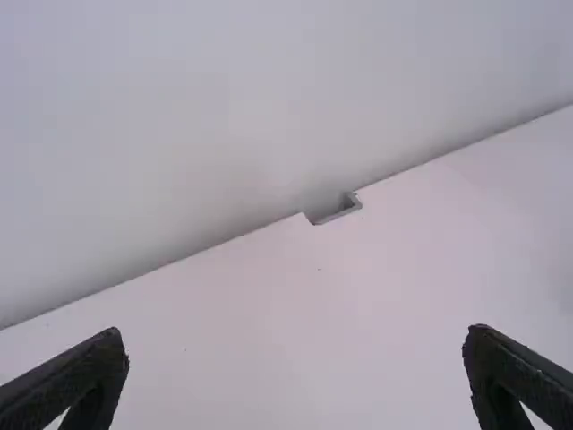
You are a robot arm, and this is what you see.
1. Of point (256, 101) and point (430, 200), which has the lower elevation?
point (430, 200)
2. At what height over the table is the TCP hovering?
19.7 cm
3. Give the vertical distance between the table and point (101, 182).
11.0 cm
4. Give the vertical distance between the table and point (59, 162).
14.1 cm
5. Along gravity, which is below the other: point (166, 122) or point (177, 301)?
point (177, 301)
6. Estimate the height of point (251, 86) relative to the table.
15.5 cm
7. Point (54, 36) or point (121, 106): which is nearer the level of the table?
point (121, 106)
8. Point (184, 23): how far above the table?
22.0 cm
